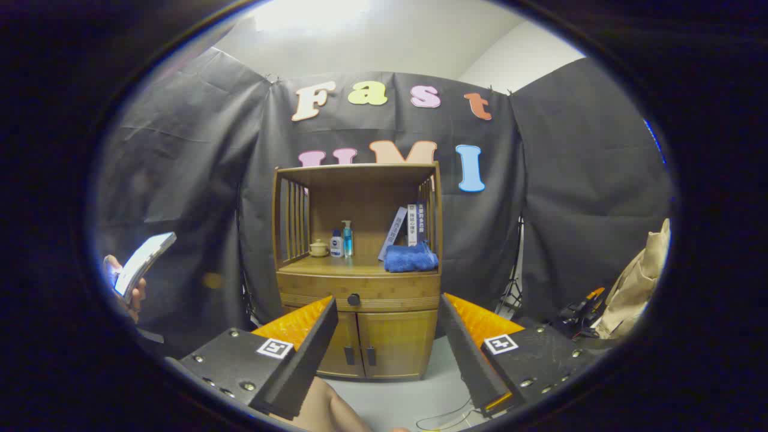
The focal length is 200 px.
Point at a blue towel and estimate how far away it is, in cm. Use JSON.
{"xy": [409, 258], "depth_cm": 60.1}
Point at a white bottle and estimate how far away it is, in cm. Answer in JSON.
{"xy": [337, 245], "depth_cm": 85.6}
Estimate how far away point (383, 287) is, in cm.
57.7
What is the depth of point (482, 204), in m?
0.994
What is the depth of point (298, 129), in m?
0.878
